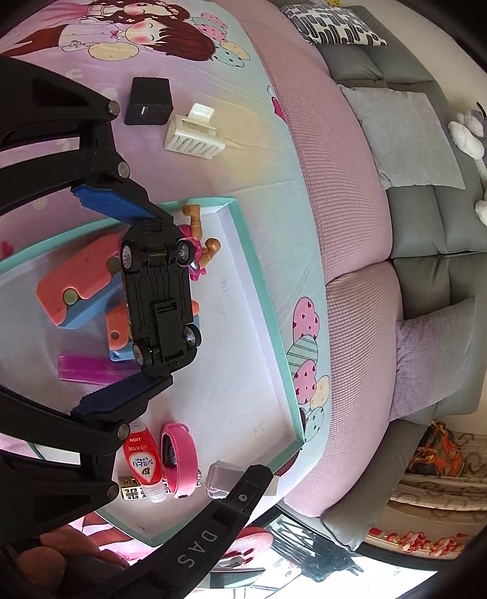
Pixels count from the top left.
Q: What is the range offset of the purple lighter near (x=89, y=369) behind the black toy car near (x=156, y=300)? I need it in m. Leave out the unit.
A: 0.036
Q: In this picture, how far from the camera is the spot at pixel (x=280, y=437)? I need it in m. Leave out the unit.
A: 0.250
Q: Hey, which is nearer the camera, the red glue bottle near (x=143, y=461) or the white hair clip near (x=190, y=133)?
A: red glue bottle
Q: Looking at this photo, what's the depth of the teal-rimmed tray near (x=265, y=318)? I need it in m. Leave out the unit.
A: 0.213
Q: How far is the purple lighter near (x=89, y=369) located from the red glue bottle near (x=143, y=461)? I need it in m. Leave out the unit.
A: 0.081
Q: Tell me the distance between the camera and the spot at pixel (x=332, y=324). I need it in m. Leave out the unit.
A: 0.378
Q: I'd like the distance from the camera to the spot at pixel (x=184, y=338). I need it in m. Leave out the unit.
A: 0.108
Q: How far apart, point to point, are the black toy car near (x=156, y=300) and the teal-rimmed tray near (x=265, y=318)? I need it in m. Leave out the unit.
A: 0.133
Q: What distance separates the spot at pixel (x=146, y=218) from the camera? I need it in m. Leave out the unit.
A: 0.096
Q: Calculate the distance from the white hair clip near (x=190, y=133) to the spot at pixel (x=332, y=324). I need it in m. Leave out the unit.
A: 0.360
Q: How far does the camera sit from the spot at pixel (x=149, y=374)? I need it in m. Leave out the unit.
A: 0.098
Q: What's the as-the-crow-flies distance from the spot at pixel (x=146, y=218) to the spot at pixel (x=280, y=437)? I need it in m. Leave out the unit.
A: 0.282
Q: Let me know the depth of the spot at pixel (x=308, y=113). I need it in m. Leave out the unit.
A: 0.322
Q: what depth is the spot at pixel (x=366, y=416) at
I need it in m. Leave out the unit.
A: 0.451
